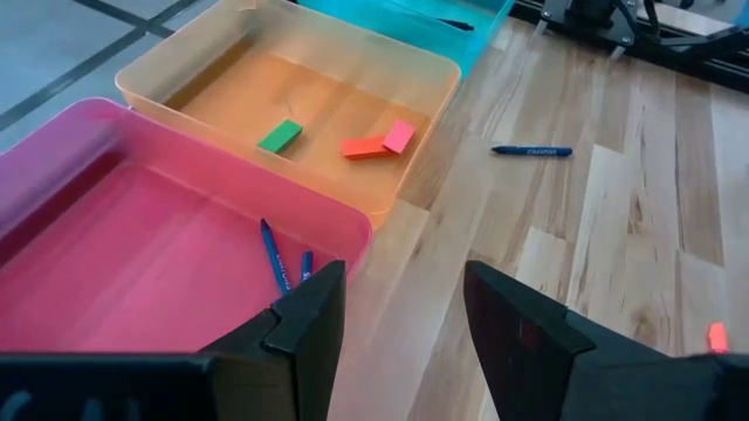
1. Is the shortest distance from the orange block near column 357, row 147 to the gripper's pointing ray greater than 1.6 cm?
Yes.
2. From the green eraser near column 284, row 133, is the gripper toward the right or left edge of the image?
Right.
3. Toward the green eraser near column 284, row 133, does the pink bin near column 136, row 273 need to move up or down in the image?
Up.
4. In the frame, is the pink bin near column 136, row 273 to the right or to the left of the pink-red eraser near column 399, row 136?
Left.
